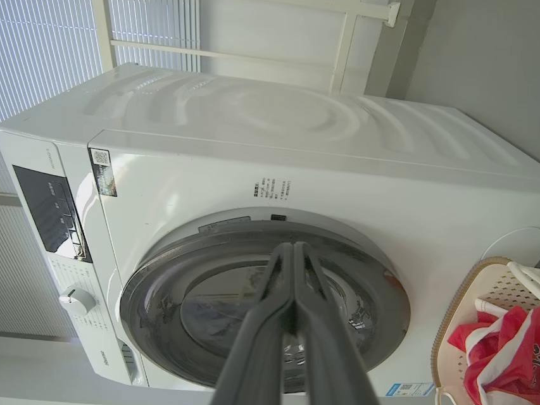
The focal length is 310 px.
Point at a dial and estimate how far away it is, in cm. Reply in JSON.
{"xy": [76, 301], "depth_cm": 52.6}
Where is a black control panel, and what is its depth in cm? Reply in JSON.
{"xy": [50, 212], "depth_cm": 43.8}
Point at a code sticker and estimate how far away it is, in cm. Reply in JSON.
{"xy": [101, 158], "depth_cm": 38.5}
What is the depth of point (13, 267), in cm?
156.3
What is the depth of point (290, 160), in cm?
40.2
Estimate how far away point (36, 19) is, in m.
1.023
